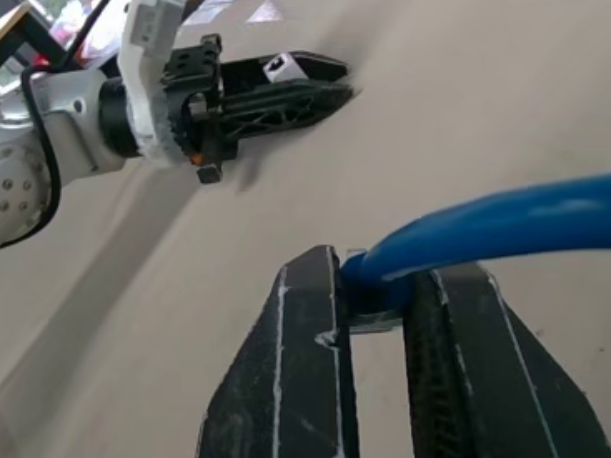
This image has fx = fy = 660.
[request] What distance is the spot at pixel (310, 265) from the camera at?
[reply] Roughly 86 millimeters
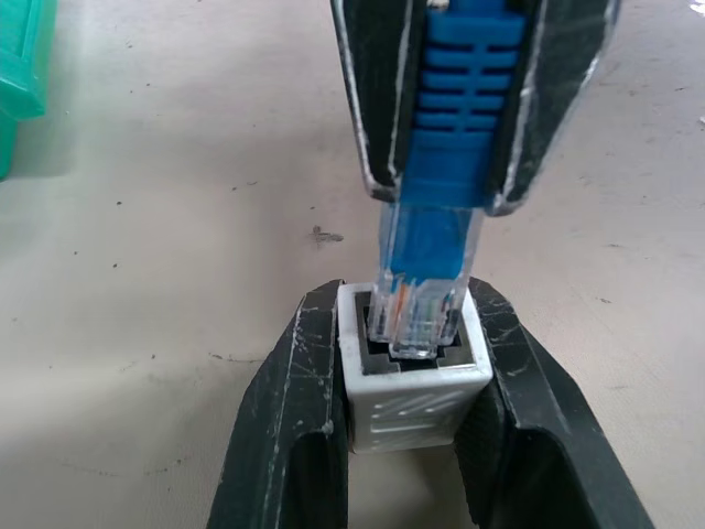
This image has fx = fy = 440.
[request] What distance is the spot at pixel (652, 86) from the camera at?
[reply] Roughly 151 millimeters
